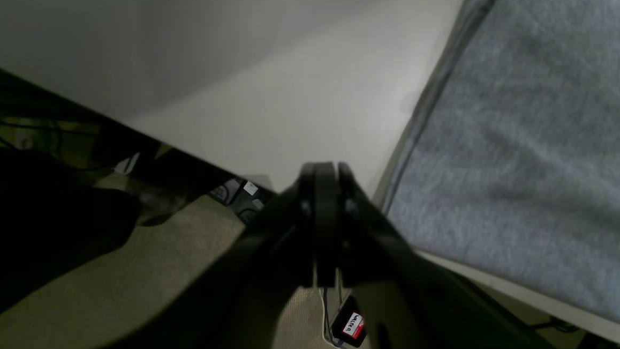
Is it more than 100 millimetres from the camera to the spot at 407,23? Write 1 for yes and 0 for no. 1
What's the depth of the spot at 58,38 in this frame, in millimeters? 167 millimetres
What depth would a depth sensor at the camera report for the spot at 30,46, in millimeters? 167 millimetres
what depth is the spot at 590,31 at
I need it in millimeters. 177 millimetres
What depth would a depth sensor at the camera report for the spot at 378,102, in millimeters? 178 millimetres
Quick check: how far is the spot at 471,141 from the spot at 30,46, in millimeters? 262 millimetres
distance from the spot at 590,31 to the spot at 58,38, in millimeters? 318 millimetres
